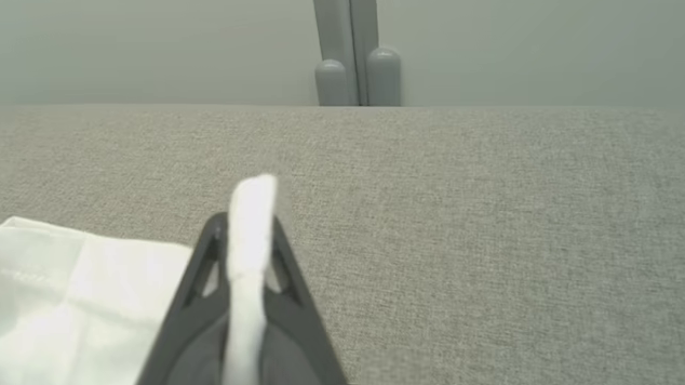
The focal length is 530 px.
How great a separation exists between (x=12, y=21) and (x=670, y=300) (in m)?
0.811

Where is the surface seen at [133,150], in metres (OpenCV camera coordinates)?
(-0.138, -0.028, 0.338)

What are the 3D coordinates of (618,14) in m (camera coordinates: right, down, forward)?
(0.256, -0.169, 0.562)

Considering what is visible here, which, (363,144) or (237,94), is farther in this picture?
(237,94)

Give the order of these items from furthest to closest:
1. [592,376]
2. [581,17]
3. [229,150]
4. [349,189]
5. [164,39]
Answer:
[164,39], [581,17], [229,150], [349,189], [592,376]

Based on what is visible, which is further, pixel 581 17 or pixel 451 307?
pixel 581 17

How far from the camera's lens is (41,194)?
31.0 cm

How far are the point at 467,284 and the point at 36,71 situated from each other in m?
0.768

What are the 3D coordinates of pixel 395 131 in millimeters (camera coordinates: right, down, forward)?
(31, -36, 331)

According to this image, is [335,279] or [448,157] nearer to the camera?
[335,279]

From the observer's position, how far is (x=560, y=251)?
24.9cm

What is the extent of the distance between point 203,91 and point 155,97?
0.271ft

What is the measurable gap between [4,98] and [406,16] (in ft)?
2.189

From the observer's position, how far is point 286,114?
362 millimetres

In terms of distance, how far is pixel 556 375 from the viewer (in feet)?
0.680

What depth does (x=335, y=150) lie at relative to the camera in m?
0.318

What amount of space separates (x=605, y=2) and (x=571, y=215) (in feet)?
1.238

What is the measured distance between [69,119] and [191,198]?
16.9cm

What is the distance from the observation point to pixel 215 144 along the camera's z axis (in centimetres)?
33.4

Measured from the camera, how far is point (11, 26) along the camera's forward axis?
69.9 cm

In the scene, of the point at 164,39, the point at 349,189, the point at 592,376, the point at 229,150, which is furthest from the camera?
the point at 164,39

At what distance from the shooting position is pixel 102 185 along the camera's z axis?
311mm

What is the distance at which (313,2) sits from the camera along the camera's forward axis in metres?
0.601
